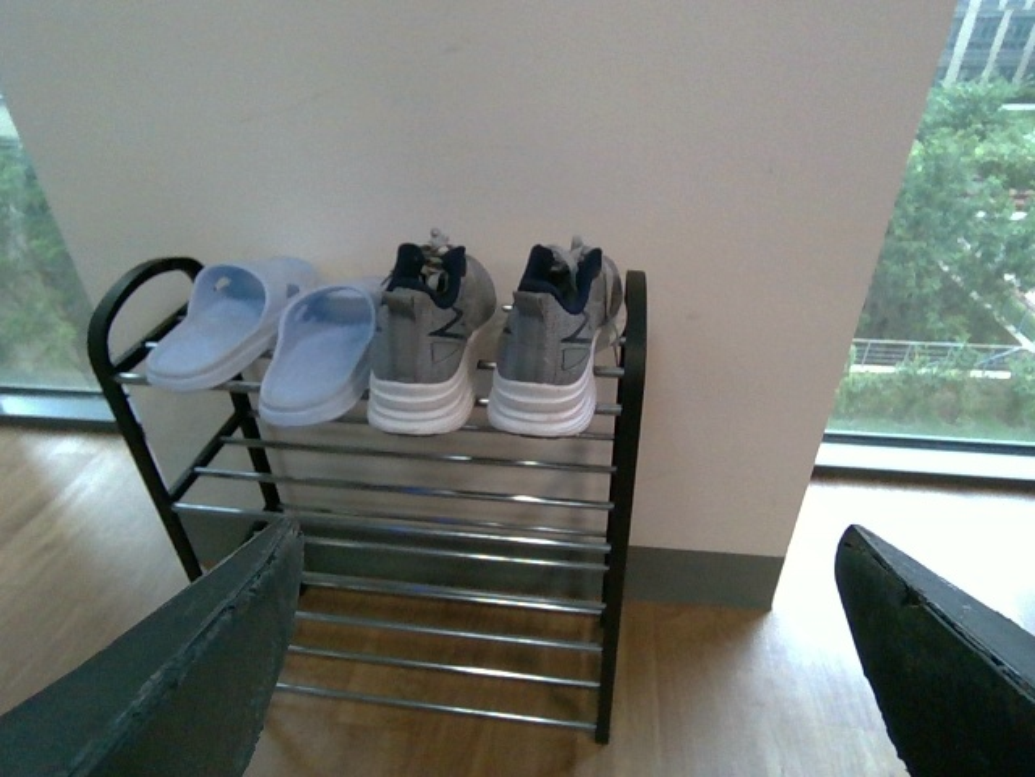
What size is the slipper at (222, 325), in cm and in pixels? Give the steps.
Physical span ≈ 14.2 cm
Endpoints: (175, 390), (272, 259)
Span in the image = √((272 − 175)² + (390 − 259)²) = 163 px
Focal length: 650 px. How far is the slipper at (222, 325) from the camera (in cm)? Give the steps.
Depth = focal length × physical span ÷ span in the image = 650 × 14.2 ÷ 163 = 56.6 cm
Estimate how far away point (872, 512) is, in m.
1.158
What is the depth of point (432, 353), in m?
0.509
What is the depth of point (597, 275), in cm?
47.0
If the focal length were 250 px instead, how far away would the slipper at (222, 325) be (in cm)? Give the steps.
Depth = focal length × physical span ÷ span in the image = 250 × 14.2 ÷ 163 = 21.8 cm
